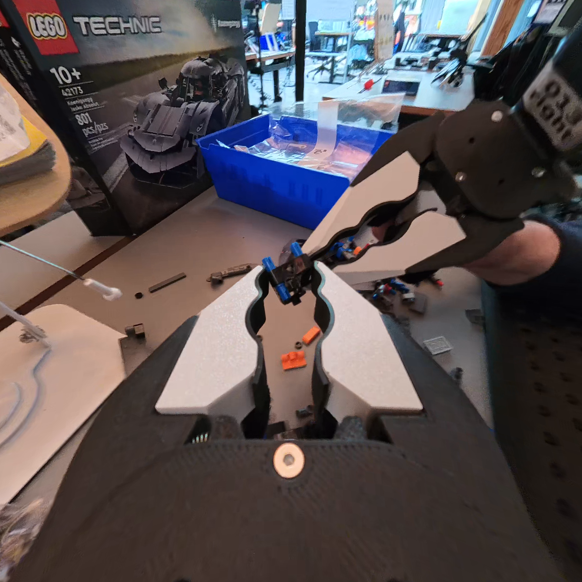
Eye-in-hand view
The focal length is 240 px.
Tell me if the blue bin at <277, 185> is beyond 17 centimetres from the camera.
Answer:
Yes.
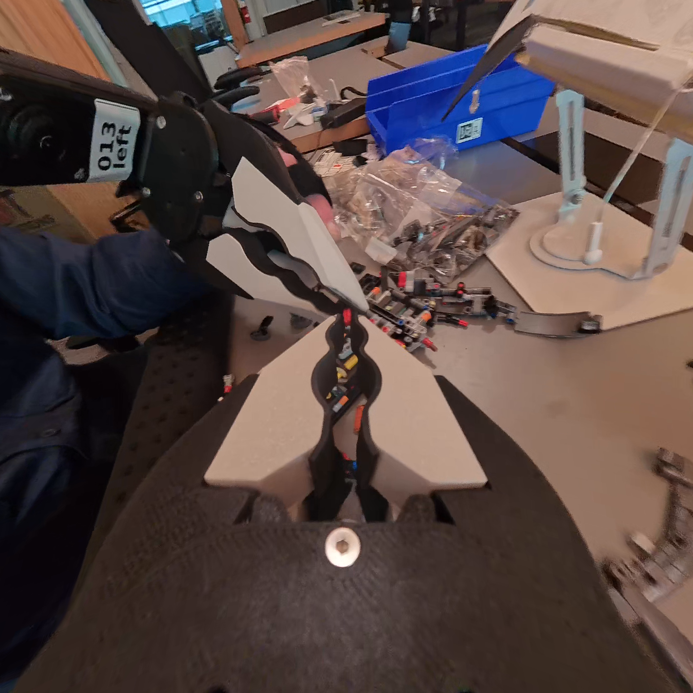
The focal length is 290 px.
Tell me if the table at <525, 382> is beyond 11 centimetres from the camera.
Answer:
Yes.
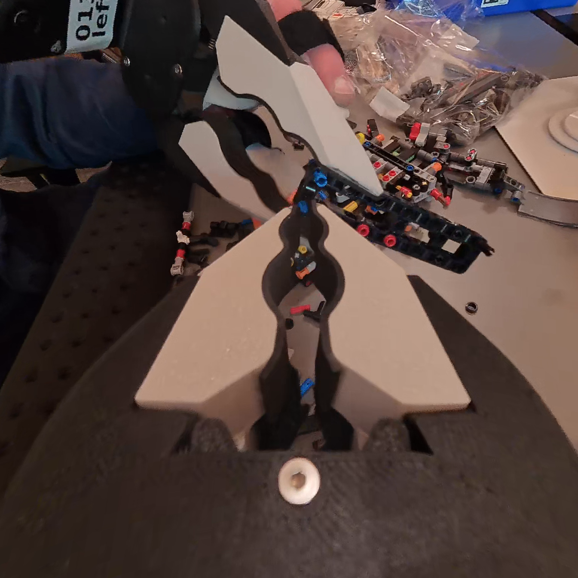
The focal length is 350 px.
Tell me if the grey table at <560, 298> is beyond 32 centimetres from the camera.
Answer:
No.
